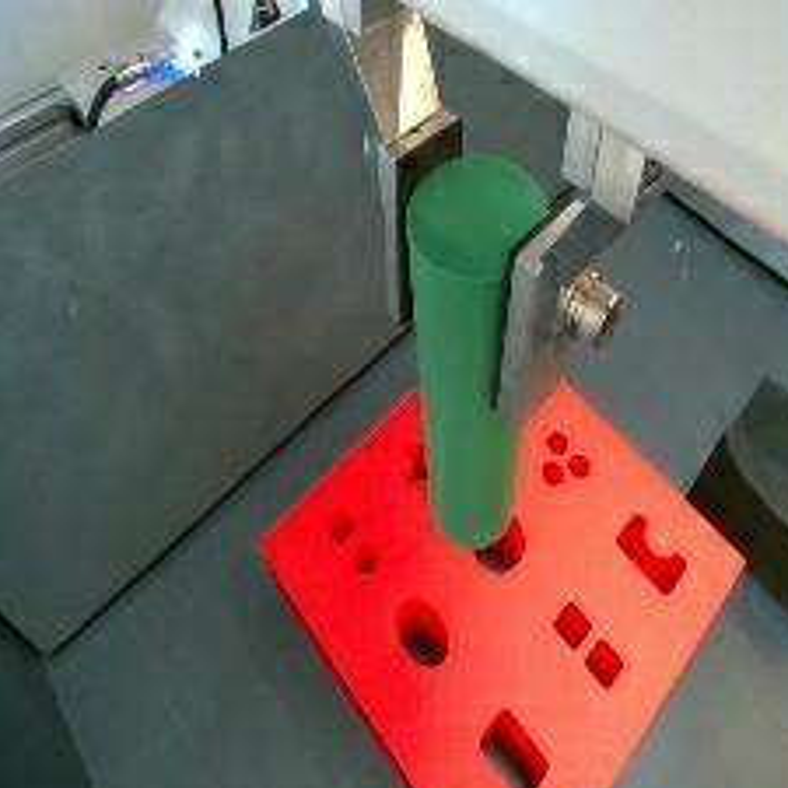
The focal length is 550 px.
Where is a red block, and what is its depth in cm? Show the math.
Position in the image: (348, 579)
Edge pixels: (380, 742), (652, 469)
Size in the image = √((652 - 380)² + (742 - 469)²) = 385 px
True size ≈ 22.9 cm
Depth = focal length × true size / size in the image = 550 × 22.9 / 385 = 32.7 cm
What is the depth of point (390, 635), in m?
0.34
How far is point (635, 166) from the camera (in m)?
0.10
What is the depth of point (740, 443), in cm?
44.7
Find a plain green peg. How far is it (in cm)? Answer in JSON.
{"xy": [464, 369], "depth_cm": 13.4}
